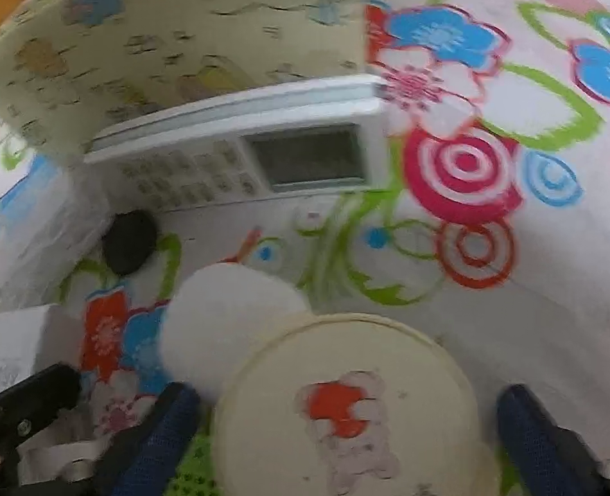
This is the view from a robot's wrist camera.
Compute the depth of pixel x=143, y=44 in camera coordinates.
approximately 0.140 m
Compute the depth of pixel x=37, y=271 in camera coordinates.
approximately 0.161 m
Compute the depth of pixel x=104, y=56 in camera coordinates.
approximately 0.142 m
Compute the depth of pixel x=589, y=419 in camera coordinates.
approximately 0.093 m
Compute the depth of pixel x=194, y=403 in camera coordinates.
approximately 0.109 m
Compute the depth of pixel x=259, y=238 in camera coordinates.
approximately 0.154 m
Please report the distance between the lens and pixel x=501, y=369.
approximately 0.110 m
